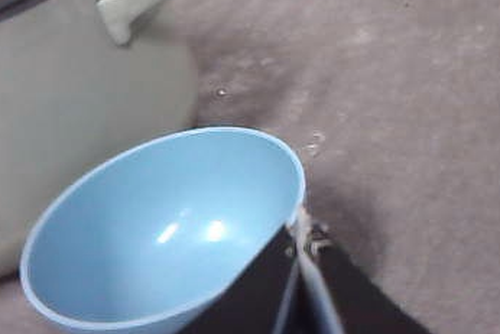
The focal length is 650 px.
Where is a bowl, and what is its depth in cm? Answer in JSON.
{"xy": [156, 230], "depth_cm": 32.0}
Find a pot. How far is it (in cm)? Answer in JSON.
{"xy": [9, 54], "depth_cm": 28.7}
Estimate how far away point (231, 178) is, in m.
0.32
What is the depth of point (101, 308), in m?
0.29
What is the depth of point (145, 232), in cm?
31.8
